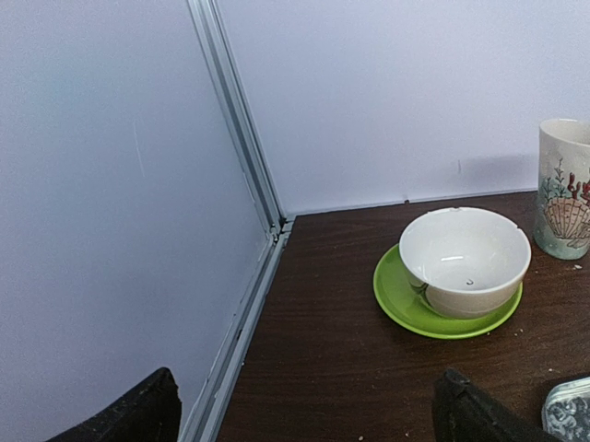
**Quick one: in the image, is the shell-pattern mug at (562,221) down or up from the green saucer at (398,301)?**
up

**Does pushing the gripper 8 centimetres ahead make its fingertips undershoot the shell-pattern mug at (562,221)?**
yes

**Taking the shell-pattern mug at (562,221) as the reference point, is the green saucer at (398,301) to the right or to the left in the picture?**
left

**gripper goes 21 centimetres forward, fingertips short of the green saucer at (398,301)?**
no

